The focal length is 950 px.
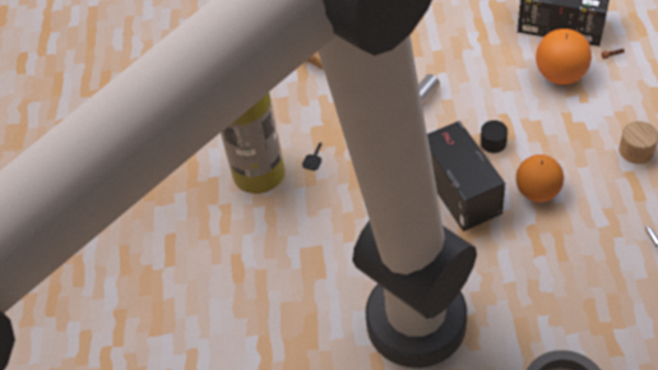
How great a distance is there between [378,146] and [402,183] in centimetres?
6.8

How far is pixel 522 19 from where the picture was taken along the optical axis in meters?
1.462

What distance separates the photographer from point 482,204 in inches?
48.90

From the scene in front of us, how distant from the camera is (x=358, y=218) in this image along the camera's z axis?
1301 mm

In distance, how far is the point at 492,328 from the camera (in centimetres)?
118.3

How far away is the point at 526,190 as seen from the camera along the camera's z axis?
4.141 feet

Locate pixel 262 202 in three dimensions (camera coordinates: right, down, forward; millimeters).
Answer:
(-93, 24, 1333)

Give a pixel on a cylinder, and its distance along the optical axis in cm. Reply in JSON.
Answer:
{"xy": [638, 142], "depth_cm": 129.1}

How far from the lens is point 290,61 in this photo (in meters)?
0.646

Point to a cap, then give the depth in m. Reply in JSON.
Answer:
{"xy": [494, 137], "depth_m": 1.329}

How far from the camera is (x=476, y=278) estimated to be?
4.030ft

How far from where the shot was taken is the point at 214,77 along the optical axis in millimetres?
625

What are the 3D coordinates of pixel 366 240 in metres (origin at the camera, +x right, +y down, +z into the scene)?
(0.042, 0.061, 1.053)
